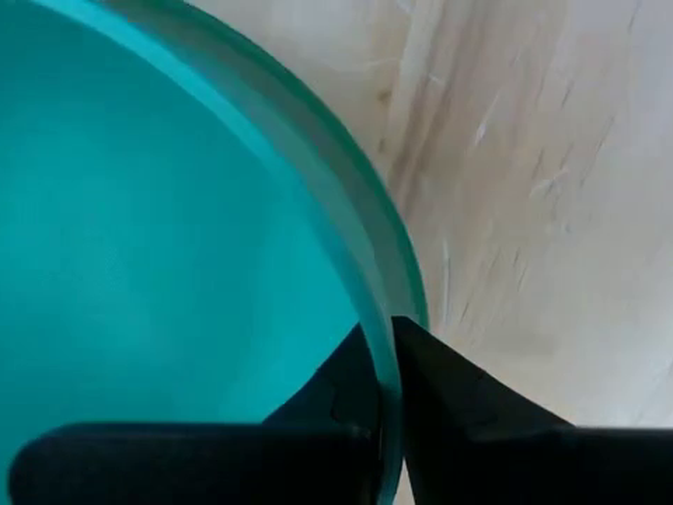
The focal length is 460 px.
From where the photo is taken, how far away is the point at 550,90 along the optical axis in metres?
0.147

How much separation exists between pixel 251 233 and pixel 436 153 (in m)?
0.071

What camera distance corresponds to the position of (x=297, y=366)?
0.132 m

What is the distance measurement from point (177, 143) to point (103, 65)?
0.025m

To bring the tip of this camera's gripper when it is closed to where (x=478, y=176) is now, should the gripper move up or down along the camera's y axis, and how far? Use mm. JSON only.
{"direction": "up", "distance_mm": 47}

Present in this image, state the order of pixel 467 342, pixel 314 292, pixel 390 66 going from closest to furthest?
pixel 314 292
pixel 390 66
pixel 467 342

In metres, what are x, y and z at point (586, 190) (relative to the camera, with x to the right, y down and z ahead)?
(0.087, -0.022, 0.157)

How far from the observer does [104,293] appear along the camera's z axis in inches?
5.64

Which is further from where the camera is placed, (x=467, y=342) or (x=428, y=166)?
(x=467, y=342)

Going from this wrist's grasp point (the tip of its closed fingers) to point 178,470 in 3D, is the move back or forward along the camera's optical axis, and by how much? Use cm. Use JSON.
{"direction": "back", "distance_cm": 7.5}

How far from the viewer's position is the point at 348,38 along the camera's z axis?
0.146 metres

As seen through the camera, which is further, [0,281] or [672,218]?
[672,218]

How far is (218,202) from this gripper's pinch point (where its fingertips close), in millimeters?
58

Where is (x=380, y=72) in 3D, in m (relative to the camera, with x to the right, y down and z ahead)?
(0.014, -0.059, 0.149)

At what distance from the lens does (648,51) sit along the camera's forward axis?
0.462 feet

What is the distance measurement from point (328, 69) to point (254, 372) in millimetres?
101

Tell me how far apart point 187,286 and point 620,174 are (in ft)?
0.487

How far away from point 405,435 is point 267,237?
68 millimetres

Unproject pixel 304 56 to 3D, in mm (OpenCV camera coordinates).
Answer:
(-10, -64, 149)

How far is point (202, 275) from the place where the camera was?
139 mm

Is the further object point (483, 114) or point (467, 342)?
point (467, 342)

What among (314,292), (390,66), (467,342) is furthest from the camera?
(467,342)

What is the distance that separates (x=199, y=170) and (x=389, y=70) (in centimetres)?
7.0

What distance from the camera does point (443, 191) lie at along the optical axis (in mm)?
161

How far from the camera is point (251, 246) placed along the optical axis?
13.1 cm

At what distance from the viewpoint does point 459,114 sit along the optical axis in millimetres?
152

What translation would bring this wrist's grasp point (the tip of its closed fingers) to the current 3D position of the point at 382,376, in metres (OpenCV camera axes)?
(-0.002, 0.001, -0.032)
